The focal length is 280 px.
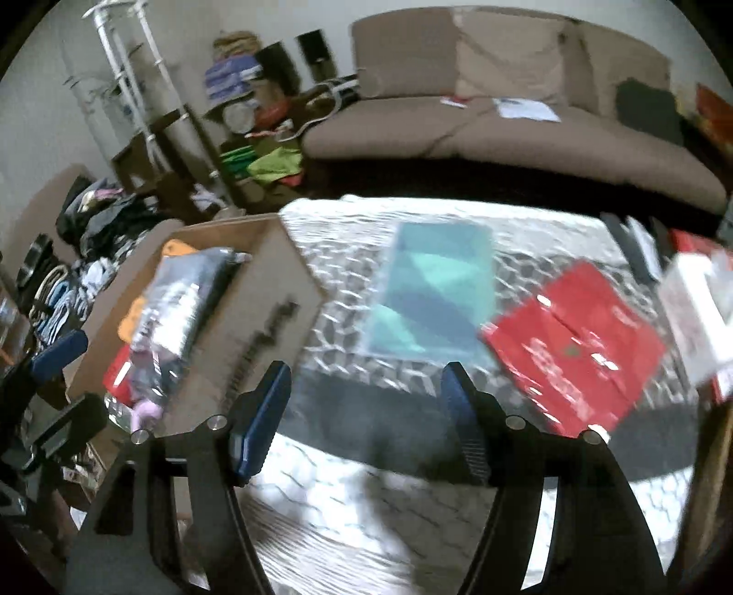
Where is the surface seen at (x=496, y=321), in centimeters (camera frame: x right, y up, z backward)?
(15.2, -2.9, -29.7)

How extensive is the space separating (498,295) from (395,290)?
14.1 centimetres

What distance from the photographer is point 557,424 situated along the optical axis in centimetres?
21.4

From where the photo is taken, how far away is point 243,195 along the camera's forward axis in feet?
4.626

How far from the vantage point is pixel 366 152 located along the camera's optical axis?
926 mm

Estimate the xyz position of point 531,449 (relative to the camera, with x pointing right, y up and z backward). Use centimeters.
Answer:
(4.7, -4.2, -6.0)

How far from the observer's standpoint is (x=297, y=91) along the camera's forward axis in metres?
1.450

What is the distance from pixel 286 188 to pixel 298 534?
1.412 metres

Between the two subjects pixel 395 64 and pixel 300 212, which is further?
pixel 395 64

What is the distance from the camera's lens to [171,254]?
35.9 centimetres

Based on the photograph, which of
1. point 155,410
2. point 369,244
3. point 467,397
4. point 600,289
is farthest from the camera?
point 369,244

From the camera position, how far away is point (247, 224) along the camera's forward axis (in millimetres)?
316

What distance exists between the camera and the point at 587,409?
0.211 m

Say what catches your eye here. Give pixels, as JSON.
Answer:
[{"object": "white rack", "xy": [120, 75]}]

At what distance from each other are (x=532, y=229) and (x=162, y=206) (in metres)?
1.090

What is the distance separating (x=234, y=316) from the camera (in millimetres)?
238

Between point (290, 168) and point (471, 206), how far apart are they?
41.01 inches

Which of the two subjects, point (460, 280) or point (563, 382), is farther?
point (460, 280)
